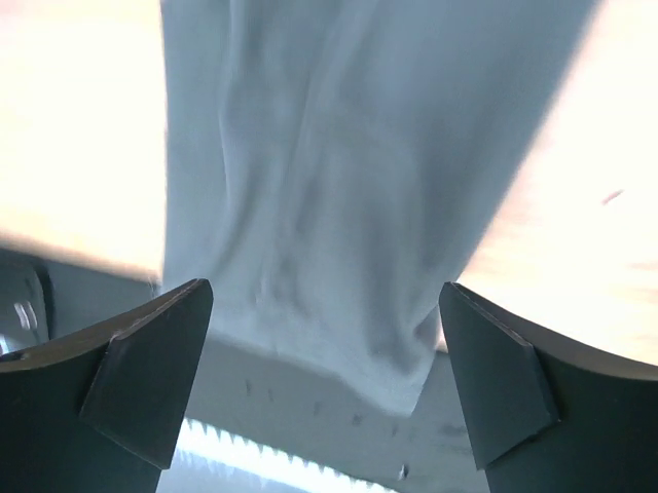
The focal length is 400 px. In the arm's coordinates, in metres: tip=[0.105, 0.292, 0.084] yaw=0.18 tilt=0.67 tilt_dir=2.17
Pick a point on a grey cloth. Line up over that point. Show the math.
Grey cloth: pixel (351, 136)
Where the gripper would land: (366, 246)
Gap right in the image ~ -0.011 m
Gap up in the image ~ 0.057 m
Image right, in the arm's axes = (cos(yaw), sin(yaw)) = (cos(0.18), sin(0.18)) = (0.984, 0.179)
Image up, in the arm's axes = (-sin(yaw), cos(yaw)) = (-0.179, 0.984)
Move = gap right * image right + gap up * image up = -0.011 * (0.984, 0.179) + 0.057 * (-0.179, 0.984) = (-0.021, 0.054) m
Target = tip + move = (0.105, 0.292) + (-0.021, 0.054) = (0.084, 0.346) m
Distance to move = sqrt((-0.021)**2 + 0.054**2) = 0.058 m
Lined up to begin with (within 0.02 m)? 0.058 >= 0.02, so no
